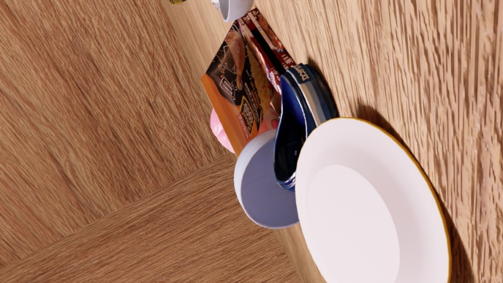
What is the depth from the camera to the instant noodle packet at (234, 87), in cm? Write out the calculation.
Opposite edges: (227, 32), (273, 127)
Actual size across the view ≈ 16.2 cm
Size in pixels = sqrt((273 - 227)^2 + (127 - 32)^2) = 106 px
Focal length ≈ 670 px
Distance = focal length * actual size / size in pixels = 670 * 16.2 / 106 = 102.4 cm
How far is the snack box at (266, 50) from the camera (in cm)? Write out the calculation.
Opposite edges: (236, 20), (279, 84)
Actual size across the view ≈ 10.9 cm
Size in pixels = sqrt((279 - 236)^2 + (84 - 20)^2) = 77 px
Distance = focal length * actual size / size in pixels = 670 * 10.9 / 77 = 94.8 cm
